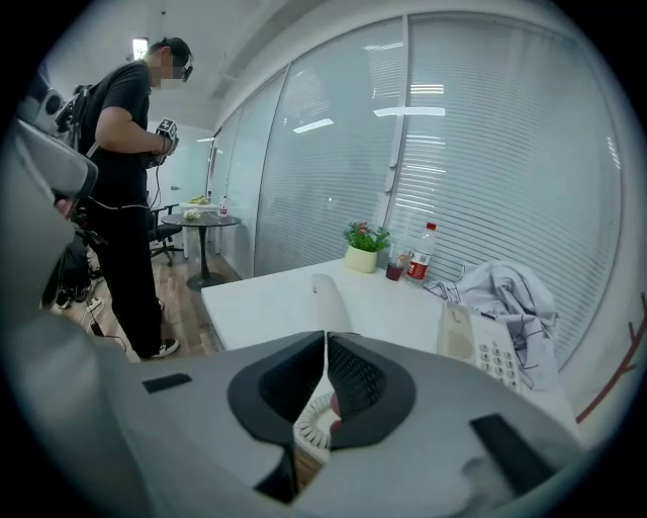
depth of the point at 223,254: 216.1 cm
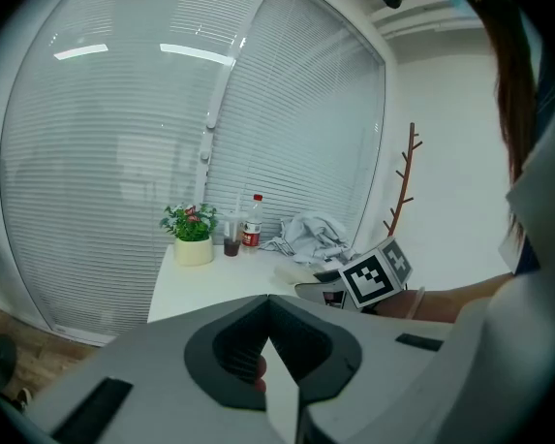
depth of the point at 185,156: 41.1 cm
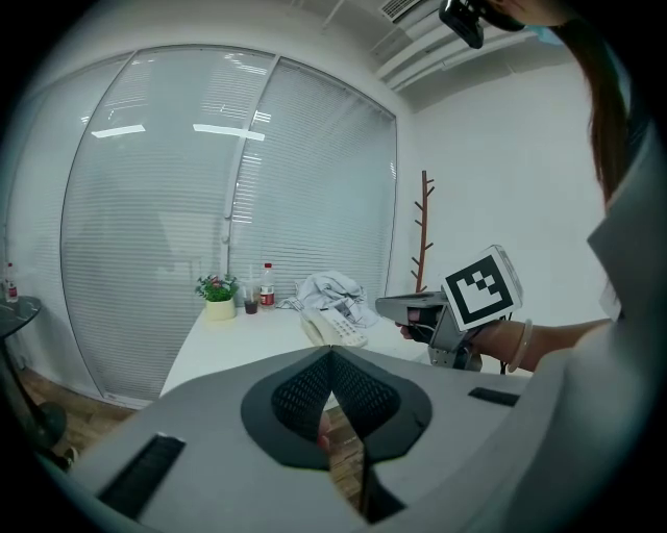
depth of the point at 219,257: 62.5 cm
